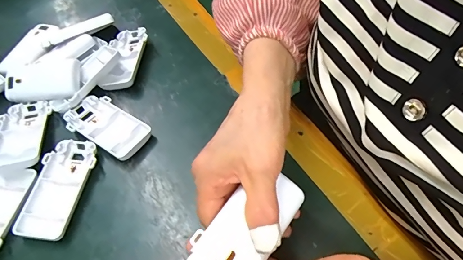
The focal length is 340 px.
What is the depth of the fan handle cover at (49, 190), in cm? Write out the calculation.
Edges: (78, 141), (34, 238)
Physical size ≈ 10.1 cm
Size in pixels = sqrt((78 - 34)^2 + (238 - 141)^2) = 107 px
Depth = focal length * physical size / size in pixels = 340 * 10.1 / 107 = 32.1 cm
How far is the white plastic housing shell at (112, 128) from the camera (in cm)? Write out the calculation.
Edges: (77, 106), (139, 149)
Physical size ≈ 8.0 cm
Size in pixels = sqrt((139 - 77)^2 + (149 - 106)^2) = 75 px
Depth = focal length * physical size / size in pixels = 340 * 8.0 / 75 = 36.3 cm
